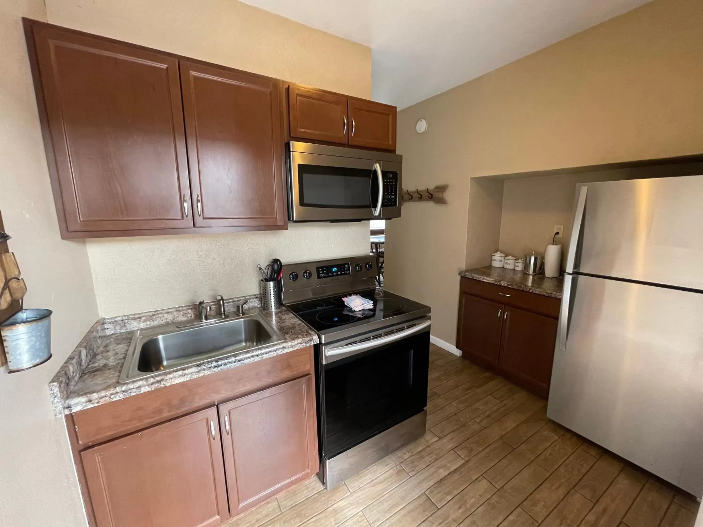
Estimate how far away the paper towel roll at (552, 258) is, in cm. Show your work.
Endpoints: (553, 243), (551, 277)
Actual size: about 29.2 cm
Size in the image = sqrt((553 - 551)^2 + (277 - 243)^2) = 34 px
Focal length: about 280 px
Distance from the camera = focal length * actual size / size in the image = 280 * 29.2 / 34 = 240.5 cm
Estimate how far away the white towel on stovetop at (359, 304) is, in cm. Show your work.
Endpoints: (344, 302), (373, 302)
Actual size: about 18.1 cm
Size in the image = 373 - 344 = 29 px
Distance from the camera = focal length * actual size / size in the image = 280 * 18.1 / 29 = 174.8 cm
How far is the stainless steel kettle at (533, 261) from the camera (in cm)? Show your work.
Endpoints: (533, 251), (533, 274)
Actual size: about 21.0 cm
Size in the image = 274 - 251 = 23 px
Distance from the camera = focal length * actual size / size in the image = 280 * 21.0 / 23 = 255.7 cm
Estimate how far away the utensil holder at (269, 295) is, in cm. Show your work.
Endpoints: (271, 280), (271, 311)
Actual size: about 19.0 cm
Size in the image = 311 - 280 = 31 px
Distance from the camera = focal length * actual size / size in the image = 280 * 19.0 / 31 = 171.6 cm
